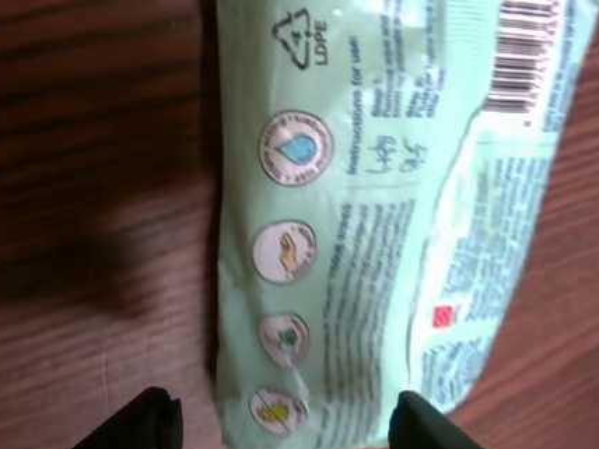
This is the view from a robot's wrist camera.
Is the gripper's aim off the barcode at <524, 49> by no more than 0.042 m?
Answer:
No
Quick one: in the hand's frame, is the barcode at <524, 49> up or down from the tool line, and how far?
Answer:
Up 0.069 m
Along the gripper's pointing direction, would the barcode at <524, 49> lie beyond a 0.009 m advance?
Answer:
Yes
